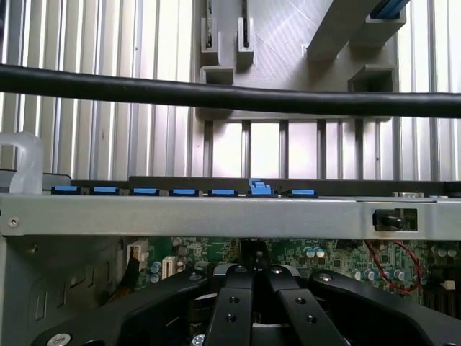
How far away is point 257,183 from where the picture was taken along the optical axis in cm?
16.1

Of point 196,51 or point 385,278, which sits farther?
point 196,51

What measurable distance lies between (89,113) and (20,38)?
0.361ft

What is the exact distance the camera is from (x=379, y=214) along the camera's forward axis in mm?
121

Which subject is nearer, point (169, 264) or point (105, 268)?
point (105, 268)

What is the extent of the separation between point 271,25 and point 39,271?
293mm

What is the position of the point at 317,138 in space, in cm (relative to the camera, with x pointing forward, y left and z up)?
(29.6, -9.2, 3.9)

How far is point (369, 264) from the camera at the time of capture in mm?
268

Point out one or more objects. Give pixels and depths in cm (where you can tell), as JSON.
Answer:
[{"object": "grey case wall", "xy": [215, 216], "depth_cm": 12.0}, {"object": "black cable", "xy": [230, 97]}]

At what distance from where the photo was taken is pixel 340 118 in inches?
11.71

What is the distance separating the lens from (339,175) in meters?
0.29

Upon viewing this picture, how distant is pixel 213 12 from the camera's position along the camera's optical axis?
11.56 inches

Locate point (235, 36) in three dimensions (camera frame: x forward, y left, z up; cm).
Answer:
(29.2, -0.5, 14.5)

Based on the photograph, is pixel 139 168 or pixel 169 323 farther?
pixel 139 168

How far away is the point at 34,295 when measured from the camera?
0.472ft

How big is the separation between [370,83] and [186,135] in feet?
0.63

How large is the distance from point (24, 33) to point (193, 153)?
0.727ft

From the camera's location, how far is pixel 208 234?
0.12 metres
